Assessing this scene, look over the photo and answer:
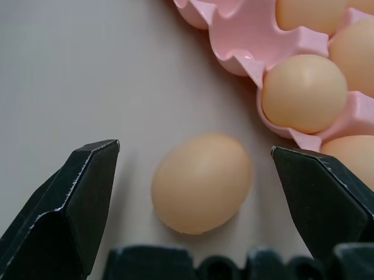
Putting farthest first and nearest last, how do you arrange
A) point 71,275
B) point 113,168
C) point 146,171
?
point 146,171, point 113,168, point 71,275

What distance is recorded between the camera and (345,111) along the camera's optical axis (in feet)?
0.40

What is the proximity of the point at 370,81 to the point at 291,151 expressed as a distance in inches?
2.89

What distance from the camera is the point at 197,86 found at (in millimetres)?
149

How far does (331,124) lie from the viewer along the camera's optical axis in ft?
0.38

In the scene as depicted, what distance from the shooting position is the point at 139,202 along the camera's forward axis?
116 millimetres

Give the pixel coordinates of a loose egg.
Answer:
(202, 182)

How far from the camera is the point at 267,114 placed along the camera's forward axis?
120 millimetres

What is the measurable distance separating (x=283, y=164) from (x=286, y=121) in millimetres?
27

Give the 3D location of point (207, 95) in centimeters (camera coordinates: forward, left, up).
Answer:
(14.8, -1.2, 2.6)

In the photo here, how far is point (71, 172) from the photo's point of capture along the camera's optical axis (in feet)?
0.21

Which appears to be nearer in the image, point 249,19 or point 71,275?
point 71,275

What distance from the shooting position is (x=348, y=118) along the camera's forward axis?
0.396 ft

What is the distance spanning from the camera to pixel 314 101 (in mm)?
107

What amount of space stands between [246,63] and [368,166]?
6.8cm

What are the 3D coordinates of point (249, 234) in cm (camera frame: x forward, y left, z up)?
(11.3, -2.8, -4.2)

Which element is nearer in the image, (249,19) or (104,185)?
(104,185)
